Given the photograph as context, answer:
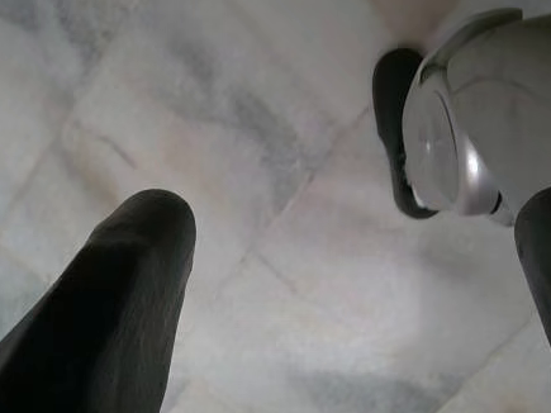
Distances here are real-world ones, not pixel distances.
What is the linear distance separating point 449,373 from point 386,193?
9.81 inches

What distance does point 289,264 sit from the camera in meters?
0.646

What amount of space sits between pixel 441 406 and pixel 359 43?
0.468m

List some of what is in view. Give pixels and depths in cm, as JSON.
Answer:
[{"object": "pale tiled floor", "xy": [101, 76], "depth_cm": 62.6}]

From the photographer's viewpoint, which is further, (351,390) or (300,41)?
(351,390)

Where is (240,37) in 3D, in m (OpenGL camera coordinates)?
(-0.040, 0.194, -0.589)

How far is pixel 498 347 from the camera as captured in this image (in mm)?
631

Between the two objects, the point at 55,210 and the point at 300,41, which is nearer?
the point at 300,41

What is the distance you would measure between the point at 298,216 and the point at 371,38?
225 mm

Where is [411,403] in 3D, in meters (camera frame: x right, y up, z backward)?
(0.177, -0.256, -0.664)

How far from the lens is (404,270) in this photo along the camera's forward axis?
62.6 centimetres

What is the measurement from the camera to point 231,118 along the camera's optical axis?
61.4 cm

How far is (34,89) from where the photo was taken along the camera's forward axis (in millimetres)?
643

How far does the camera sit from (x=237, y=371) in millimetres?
690

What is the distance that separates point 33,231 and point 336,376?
43.2cm

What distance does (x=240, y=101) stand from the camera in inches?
23.90

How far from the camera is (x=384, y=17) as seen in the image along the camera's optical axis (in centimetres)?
56.1
